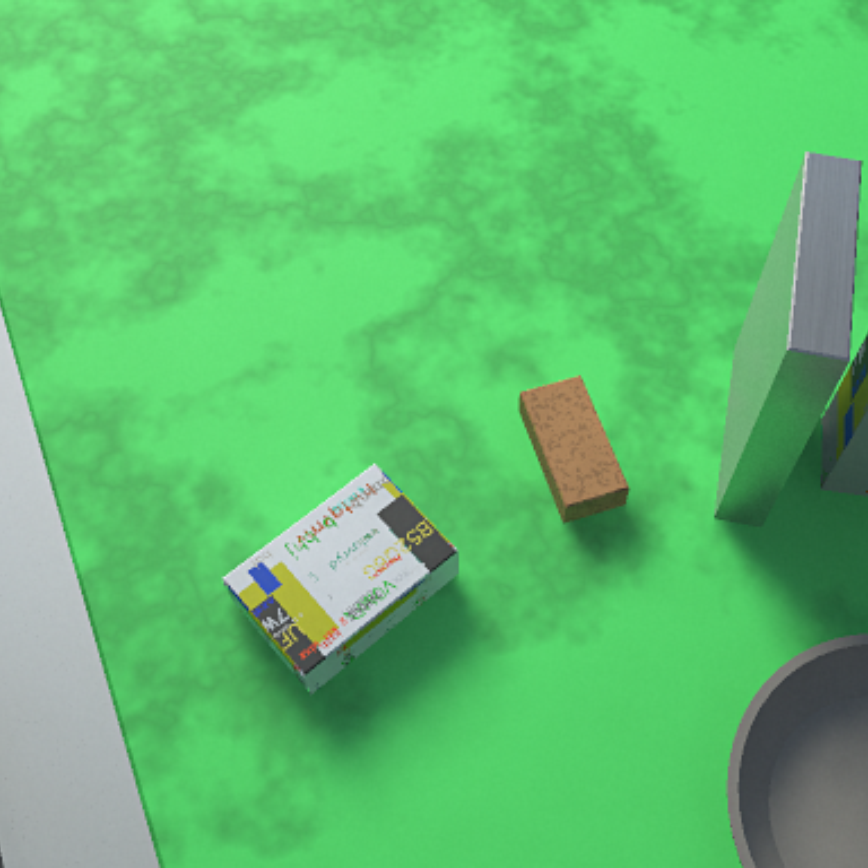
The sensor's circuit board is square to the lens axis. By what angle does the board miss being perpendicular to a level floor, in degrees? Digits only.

61

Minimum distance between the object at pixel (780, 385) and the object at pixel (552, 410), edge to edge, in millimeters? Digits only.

38

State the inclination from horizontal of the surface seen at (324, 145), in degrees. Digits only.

0

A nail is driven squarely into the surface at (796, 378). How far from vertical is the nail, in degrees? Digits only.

90

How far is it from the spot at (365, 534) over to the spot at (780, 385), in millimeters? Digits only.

172

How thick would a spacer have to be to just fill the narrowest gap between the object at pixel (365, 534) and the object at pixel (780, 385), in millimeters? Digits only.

111

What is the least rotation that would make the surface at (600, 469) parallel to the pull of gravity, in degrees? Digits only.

90

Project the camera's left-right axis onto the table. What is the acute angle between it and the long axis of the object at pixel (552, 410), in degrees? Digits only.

73

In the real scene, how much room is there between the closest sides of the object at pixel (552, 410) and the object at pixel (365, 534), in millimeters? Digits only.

49

